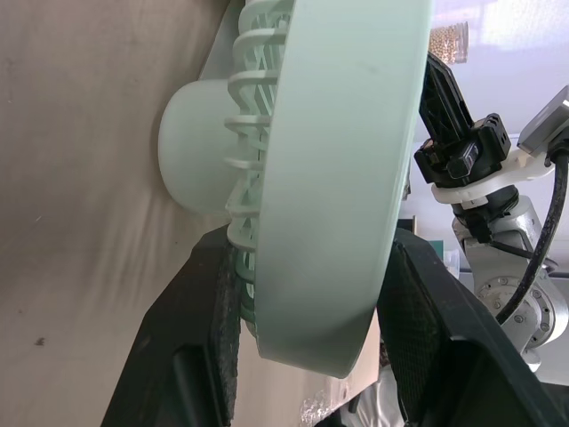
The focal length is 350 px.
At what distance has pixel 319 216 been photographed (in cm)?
6.3

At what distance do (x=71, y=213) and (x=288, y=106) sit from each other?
0.09 meters

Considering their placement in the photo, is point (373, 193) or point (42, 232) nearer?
point (373, 193)

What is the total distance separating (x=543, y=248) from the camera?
0.21 m

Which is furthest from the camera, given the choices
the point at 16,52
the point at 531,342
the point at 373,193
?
the point at 531,342

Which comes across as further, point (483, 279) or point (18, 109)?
point (483, 279)

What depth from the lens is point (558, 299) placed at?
241 mm

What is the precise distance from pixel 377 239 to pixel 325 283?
0.01 m

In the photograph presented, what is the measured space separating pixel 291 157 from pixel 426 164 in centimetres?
24.7

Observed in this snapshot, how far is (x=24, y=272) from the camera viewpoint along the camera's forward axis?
3.97 inches

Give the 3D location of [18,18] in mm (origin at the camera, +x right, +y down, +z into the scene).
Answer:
(-73, -53, 95)

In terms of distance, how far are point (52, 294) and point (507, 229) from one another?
10.90 inches

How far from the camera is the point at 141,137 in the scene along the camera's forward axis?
5.32 inches

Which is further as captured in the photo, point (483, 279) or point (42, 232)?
point (483, 279)

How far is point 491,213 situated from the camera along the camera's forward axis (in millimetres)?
256

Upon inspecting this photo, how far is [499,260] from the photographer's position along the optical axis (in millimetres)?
265

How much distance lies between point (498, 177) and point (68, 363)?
0.26 metres

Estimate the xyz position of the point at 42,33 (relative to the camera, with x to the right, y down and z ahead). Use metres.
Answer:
(-0.070, -0.052, 0.100)

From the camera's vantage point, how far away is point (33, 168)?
0.330ft

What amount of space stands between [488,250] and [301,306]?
0.25m

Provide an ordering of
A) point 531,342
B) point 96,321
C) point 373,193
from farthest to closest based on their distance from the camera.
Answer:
point 531,342
point 96,321
point 373,193

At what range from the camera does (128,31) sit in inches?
4.98

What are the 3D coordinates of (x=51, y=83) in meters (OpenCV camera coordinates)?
(-0.069, -0.039, 0.103)
